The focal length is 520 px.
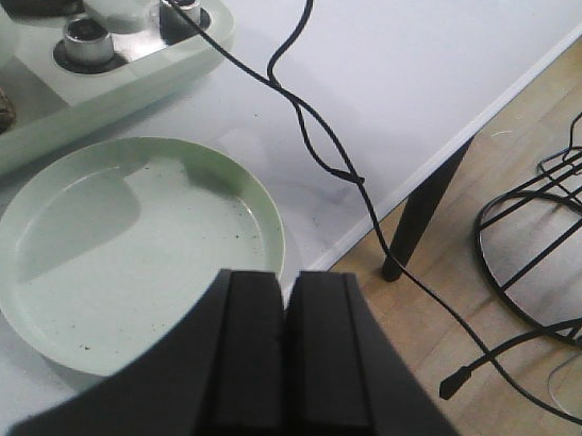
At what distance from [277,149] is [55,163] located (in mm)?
174

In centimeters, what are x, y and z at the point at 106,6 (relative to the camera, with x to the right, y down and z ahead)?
(-12.9, -14.8, 36.1)

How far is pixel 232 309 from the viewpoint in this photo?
9.6 centimetres

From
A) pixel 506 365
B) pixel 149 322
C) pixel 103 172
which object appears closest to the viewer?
pixel 149 322

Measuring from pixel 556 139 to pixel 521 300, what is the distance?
702mm

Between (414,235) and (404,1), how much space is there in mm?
615

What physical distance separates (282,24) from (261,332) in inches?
20.17

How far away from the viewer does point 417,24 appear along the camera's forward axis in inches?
23.46

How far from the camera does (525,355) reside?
4.233 ft

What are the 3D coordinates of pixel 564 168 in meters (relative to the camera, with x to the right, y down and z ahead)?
(0.886, -0.161, 1.702)

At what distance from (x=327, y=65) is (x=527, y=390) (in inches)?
40.81

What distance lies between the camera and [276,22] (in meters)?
0.551

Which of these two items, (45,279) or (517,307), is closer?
(45,279)

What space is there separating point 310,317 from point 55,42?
0.380 metres

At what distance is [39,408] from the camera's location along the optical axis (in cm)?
29.8

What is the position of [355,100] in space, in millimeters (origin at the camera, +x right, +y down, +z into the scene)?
(63, -114, 501)

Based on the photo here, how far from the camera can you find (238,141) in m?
0.444

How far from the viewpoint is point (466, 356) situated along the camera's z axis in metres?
1.261

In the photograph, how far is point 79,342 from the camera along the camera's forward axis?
31.9 cm

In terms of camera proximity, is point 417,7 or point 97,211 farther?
point 417,7

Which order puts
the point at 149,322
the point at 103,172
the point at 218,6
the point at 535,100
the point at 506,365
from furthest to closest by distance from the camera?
the point at 535,100, the point at 506,365, the point at 218,6, the point at 103,172, the point at 149,322

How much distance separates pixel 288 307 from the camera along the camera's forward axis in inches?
4.18

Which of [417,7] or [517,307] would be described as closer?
[417,7]
